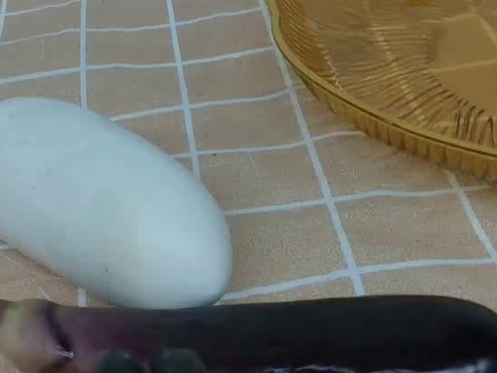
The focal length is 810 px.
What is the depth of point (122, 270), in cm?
26.4
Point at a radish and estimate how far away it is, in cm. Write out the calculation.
Position in the image: (61, 180)
Edges: (30, 257), (96, 114)
Apparent span = √((96 - 30)² + (257 - 114)²) = 157 px
Real span ≈ 5.7 cm
Distance = focal length × real span / apparent span = 810 × 5.7 / 157 = 29.4 cm
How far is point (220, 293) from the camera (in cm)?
26.8
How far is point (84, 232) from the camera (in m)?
0.268
